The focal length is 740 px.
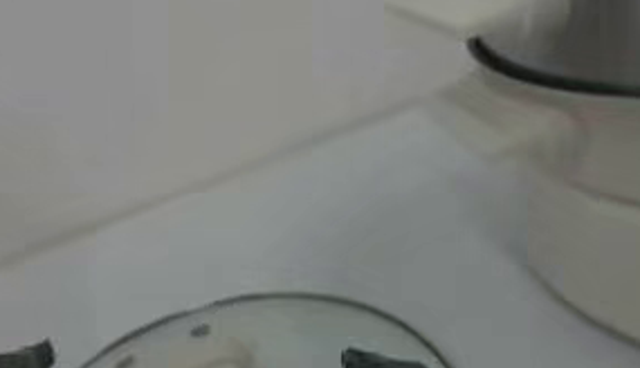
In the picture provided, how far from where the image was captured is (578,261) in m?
0.400

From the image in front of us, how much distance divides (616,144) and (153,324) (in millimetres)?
308

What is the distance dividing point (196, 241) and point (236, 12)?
0.205 m

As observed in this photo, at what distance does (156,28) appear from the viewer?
634 millimetres

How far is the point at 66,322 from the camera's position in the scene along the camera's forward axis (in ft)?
1.794

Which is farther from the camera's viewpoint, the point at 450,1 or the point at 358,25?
the point at 358,25

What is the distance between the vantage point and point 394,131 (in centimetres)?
68.0

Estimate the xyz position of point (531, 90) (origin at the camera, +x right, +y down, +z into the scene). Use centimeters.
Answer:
(9.0, -4.1, 35.0)

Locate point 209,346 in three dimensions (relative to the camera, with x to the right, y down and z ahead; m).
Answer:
(-0.069, 0.100, 0.452)

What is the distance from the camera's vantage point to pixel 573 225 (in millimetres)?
391

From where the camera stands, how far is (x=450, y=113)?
0.393 meters

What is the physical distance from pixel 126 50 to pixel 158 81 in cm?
4.0

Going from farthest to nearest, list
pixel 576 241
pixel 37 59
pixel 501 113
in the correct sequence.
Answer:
pixel 37 59 > pixel 576 241 > pixel 501 113

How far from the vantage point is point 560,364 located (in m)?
0.403

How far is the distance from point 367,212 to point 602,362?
0.217 metres

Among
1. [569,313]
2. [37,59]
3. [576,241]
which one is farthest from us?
[37,59]

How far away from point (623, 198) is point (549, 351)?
0.099 meters

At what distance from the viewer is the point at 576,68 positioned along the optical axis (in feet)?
1.079

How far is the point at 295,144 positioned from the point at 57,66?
23.3 centimetres

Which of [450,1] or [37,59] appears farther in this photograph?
[37,59]

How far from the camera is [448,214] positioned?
0.547 meters

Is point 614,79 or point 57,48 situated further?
point 57,48

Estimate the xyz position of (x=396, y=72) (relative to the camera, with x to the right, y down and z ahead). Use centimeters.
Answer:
(6.6, -10.3, 71.1)
